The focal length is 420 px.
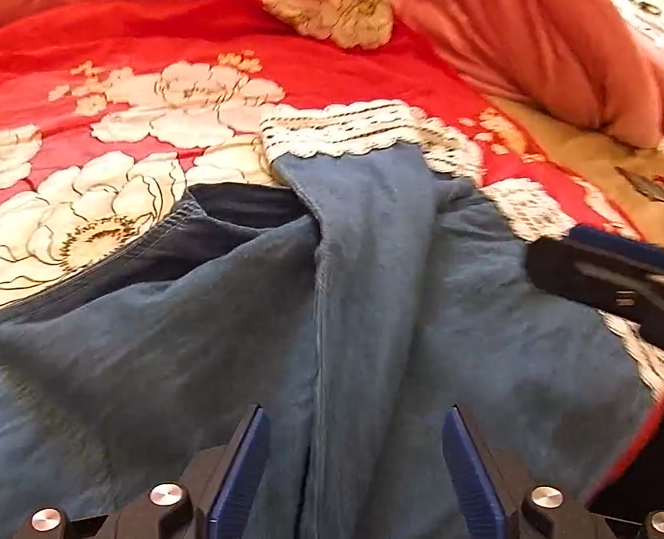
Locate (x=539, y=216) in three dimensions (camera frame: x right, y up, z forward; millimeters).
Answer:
(155, 43, 290)

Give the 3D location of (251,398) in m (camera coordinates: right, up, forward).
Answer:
(-0.027, -0.042, 0.134)

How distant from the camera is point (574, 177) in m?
0.395

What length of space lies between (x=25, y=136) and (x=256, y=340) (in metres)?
0.271

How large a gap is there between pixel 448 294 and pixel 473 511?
135 mm

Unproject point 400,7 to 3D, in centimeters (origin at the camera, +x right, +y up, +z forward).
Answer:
(9.2, 38.3, 52.2)

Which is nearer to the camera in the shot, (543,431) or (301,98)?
(543,431)

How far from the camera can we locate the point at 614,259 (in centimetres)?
11.1

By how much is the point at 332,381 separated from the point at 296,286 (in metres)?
0.039

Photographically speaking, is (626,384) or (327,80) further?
(327,80)

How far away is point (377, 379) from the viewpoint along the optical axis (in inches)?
6.18

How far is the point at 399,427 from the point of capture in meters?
0.148

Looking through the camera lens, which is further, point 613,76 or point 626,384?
point 613,76

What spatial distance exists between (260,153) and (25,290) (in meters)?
0.176

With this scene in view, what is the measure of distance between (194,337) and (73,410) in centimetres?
5.0

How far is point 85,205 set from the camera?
21.5 cm

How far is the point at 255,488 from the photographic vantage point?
0.093 m

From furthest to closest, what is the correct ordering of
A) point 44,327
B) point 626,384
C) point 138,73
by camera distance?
1. point 138,73
2. point 626,384
3. point 44,327

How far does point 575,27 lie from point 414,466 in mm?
570

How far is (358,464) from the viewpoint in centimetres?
13.4

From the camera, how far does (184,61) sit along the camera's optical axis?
374 mm

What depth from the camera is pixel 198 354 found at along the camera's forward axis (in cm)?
13.0

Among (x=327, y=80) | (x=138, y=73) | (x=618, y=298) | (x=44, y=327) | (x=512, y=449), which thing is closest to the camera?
(x=618, y=298)
